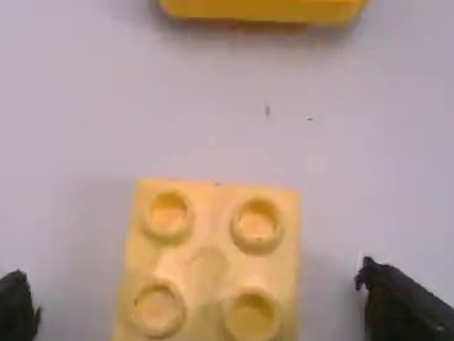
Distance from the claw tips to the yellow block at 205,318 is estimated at 12 millimetres.
